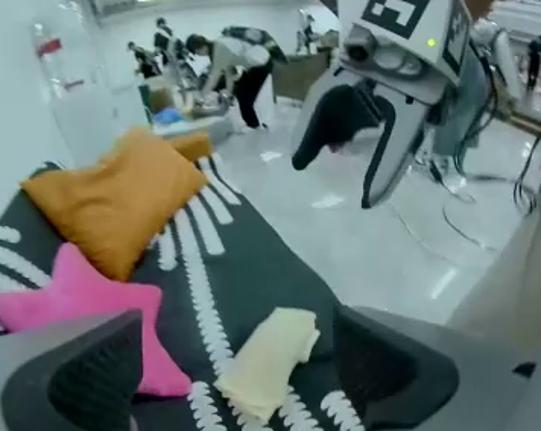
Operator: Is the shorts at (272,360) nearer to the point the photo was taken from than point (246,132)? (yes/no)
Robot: Yes
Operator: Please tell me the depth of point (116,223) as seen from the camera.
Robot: 52.6 cm
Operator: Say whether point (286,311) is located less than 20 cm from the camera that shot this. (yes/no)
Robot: No
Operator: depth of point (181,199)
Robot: 74.2 cm
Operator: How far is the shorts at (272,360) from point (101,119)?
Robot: 128.8 cm
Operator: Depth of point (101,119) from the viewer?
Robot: 93.1 cm
